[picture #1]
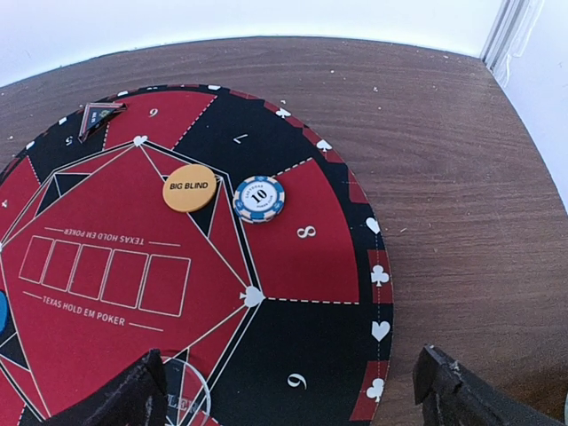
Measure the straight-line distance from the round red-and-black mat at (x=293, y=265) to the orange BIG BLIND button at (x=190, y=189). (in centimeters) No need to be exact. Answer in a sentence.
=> The 3D distance between the round red-and-black mat at (x=293, y=265) and the orange BIG BLIND button at (x=190, y=189) comes to 11 cm.
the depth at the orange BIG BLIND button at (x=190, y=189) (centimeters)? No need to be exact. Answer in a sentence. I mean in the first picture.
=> Looking through the camera, the orange BIG BLIND button at (x=190, y=189) is about 25 cm away.
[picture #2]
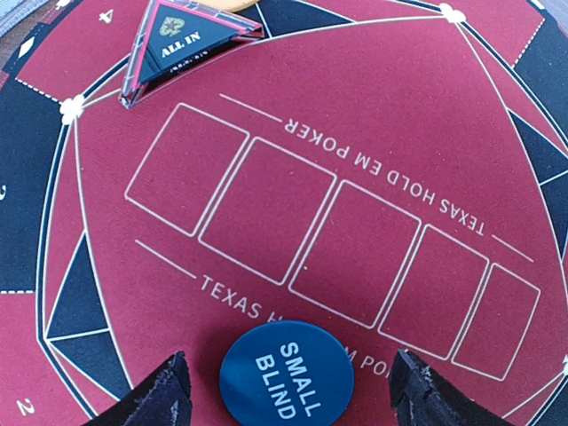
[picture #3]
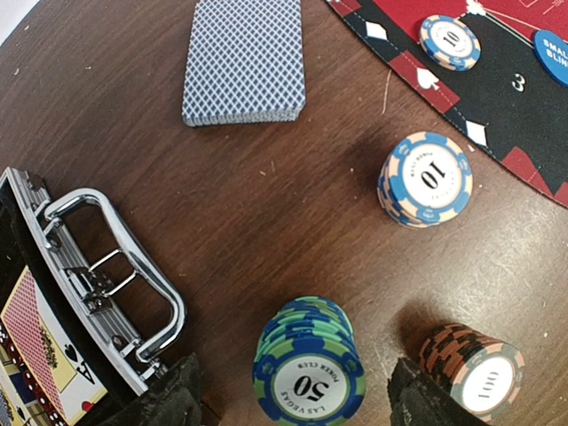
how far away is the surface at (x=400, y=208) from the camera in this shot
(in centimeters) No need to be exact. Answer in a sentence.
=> Seen from the camera, the surface at (x=400, y=208) lies at a depth of 12 cm.
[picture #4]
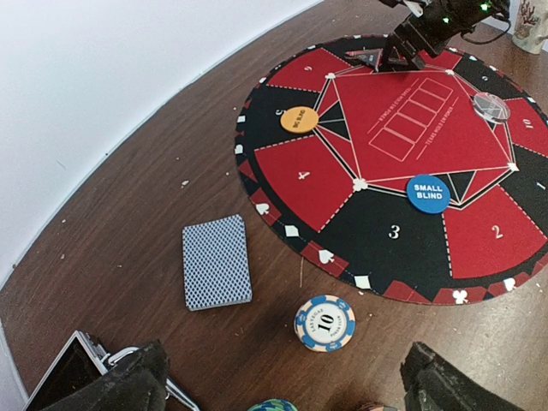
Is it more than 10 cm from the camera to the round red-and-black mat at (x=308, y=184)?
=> Yes.
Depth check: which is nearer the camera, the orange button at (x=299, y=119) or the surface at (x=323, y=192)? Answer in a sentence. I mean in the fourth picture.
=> The orange button at (x=299, y=119) and the surface at (x=323, y=192) differ in depth, and the closer of them is the surface at (x=323, y=192).
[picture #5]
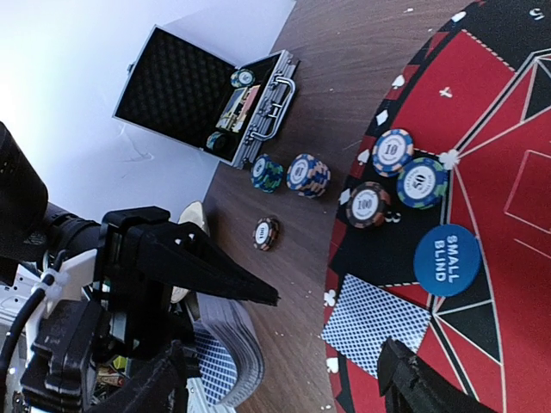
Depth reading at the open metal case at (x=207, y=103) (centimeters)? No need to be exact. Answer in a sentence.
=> The camera is separated from the open metal case at (x=207, y=103) by 59 cm.
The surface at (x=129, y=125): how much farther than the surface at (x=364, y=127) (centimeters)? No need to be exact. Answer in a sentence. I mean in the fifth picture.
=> Depth-wise, the surface at (x=129, y=125) exceeds the surface at (x=364, y=127) by 27 cm.
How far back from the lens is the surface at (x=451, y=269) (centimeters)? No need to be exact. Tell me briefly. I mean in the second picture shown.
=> The surface at (x=451, y=269) is at a depth of 11 cm.
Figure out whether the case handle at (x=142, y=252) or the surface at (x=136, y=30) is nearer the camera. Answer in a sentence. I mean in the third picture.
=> In the depth comparison of the surface at (x=136, y=30) and the case handle at (x=142, y=252), the closer one is the case handle at (x=142, y=252).
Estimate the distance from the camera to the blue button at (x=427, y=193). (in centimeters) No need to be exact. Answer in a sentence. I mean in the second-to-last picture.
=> From where the picture was taken, the blue button at (x=427, y=193) is about 27 cm away.
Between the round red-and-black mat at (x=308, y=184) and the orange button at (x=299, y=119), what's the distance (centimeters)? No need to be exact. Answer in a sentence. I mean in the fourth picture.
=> A straight line from the round red-and-black mat at (x=308, y=184) to the orange button at (x=299, y=119) would be 10 cm long.
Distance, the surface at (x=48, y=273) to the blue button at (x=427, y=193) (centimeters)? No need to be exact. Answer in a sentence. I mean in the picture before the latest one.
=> distance from the surface at (x=48, y=273) to the blue button at (x=427, y=193) is roughly 49 cm
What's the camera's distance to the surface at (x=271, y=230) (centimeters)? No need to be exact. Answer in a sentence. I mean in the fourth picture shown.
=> The camera is separated from the surface at (x=271, y=230) by 29 cm.
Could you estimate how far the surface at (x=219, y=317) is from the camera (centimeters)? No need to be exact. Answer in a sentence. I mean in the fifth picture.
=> The range from the camera to the surface at (x=219, y=317) is 12 cm.
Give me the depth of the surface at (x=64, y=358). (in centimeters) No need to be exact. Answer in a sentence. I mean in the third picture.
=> From where the picture was taken, the surface at (x=64, y=358) is about 12 cm away.
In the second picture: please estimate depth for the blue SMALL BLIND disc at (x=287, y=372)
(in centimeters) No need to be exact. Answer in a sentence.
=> The image puts the blue SMALL BLIND disc at (x=287, y=372) at a depth of 10 cm.
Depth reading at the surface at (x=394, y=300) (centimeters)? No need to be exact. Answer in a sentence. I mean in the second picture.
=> From the lens, the surface at (x=394, y=300) is about 10 cm away.
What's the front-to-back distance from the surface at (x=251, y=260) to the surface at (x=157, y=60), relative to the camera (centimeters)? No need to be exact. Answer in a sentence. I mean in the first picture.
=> Seen from the camera, the surface at (x=157, y=60) lies further off than the surface at (x=251, y=260) by about 15 cm.
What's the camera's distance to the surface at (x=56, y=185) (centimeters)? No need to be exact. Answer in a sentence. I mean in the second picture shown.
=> The image puts the surface at (x=56, y=185) at a depth of 11 cm.
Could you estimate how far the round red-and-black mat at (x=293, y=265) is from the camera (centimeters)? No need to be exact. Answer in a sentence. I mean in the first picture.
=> Measured from the camera, the round red-and-black mat at (x=293, y=265) is 22 cm away.
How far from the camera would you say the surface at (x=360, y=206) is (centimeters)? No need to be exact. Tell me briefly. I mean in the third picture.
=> The surface at (x=360, y=206) is at a depth of 15 cm.
